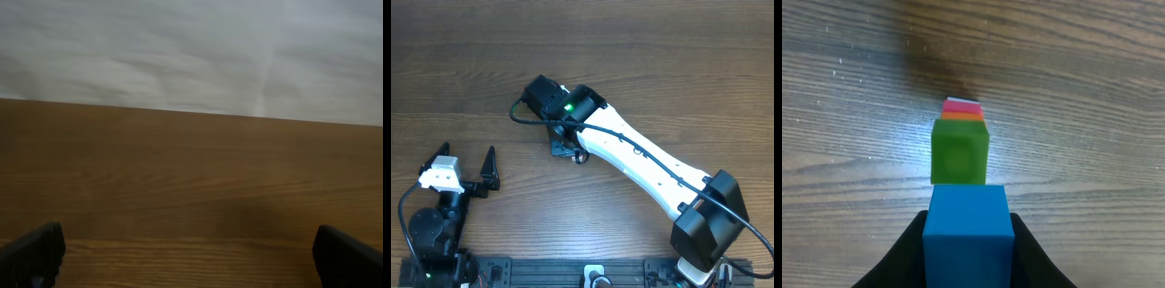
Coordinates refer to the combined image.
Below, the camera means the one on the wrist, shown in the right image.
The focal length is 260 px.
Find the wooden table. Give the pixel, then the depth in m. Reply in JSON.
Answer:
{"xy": [1110, 120], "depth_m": 0.229}

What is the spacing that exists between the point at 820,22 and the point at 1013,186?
0.20 m

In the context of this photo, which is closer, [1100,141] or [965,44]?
[965,44]

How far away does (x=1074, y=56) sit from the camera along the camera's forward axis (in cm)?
20.9

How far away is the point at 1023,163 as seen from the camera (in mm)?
236

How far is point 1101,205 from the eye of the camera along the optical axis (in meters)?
0.26

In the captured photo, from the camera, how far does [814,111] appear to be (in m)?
0.21

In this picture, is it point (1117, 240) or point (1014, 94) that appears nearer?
point (1014, 94)

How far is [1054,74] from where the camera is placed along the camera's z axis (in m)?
0.21

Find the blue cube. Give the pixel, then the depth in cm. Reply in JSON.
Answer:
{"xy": [968, 248], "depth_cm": 7.2}

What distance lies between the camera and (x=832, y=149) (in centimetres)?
21.8

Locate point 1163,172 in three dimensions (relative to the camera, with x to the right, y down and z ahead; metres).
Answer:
(0.178, 0.027, 0.249)

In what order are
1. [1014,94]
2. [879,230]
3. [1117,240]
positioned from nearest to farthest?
[1014,94]
[879,230]
[1117,240]

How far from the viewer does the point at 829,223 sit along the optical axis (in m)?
0.24

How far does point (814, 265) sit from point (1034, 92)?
0.884ft

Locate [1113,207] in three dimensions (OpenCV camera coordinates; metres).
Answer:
(0.137, 0.062, 0.258)

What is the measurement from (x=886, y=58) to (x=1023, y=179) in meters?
0.15

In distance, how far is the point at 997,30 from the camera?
0.653 feet

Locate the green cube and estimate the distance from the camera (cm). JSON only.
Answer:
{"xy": [960, 160], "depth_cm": 12.4}

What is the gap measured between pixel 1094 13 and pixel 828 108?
0.723 feet
